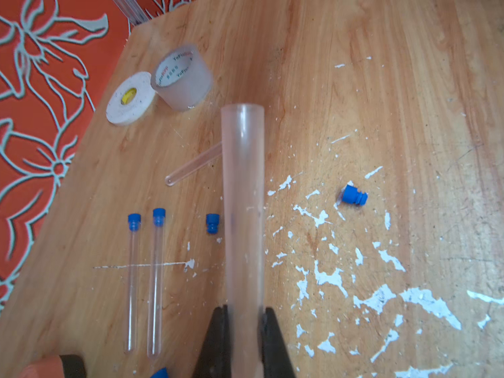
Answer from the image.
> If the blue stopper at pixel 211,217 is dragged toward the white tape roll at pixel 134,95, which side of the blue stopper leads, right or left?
left
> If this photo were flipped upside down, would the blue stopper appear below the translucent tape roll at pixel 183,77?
no
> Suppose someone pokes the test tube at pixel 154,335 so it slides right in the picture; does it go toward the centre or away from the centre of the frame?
toward the centre
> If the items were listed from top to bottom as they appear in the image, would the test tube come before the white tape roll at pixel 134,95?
no
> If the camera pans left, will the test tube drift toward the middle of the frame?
yes
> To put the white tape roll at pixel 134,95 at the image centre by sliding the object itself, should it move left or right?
right
